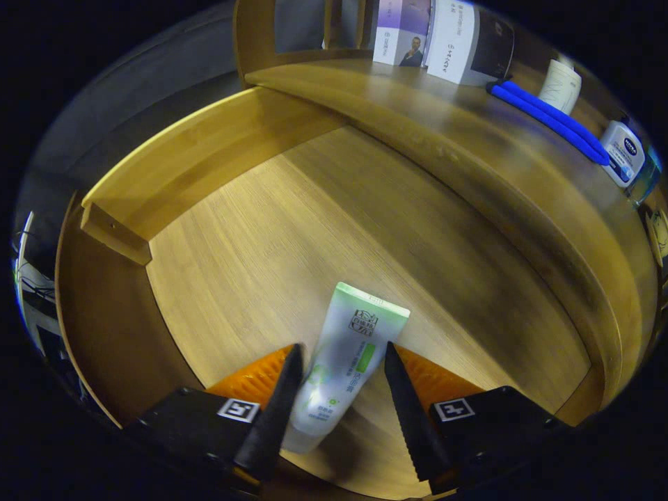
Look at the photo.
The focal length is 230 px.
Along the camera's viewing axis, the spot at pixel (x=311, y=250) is 177 millimetres out.
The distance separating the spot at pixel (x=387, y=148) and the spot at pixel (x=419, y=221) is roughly 109 millimetres.
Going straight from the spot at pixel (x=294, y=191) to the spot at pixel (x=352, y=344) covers 154 millimetres.
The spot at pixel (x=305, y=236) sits 181 millimetres from the camera.
